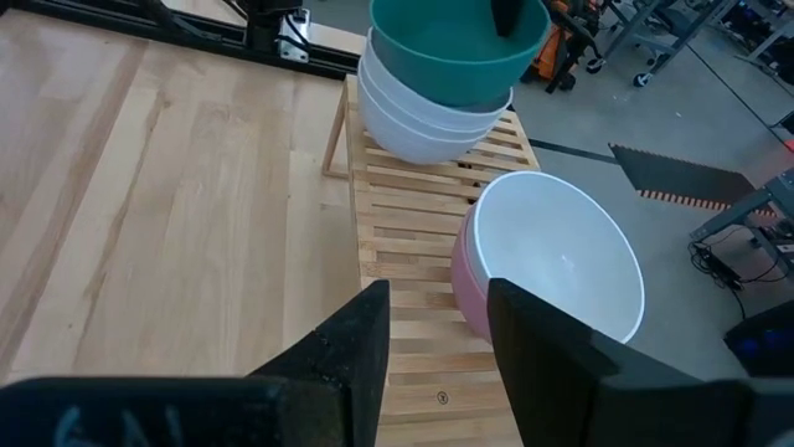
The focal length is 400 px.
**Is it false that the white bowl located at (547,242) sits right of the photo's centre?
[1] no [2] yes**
1

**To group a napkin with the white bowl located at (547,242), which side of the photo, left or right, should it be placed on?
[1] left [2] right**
2

